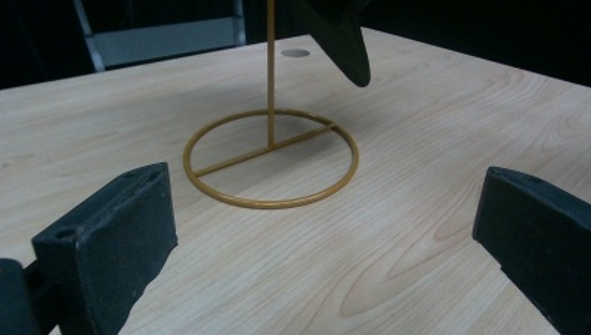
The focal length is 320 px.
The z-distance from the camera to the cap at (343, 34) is 21.5 cm.
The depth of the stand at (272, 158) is 29.2 cm.
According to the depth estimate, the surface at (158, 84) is 43.0 cm from the camera.
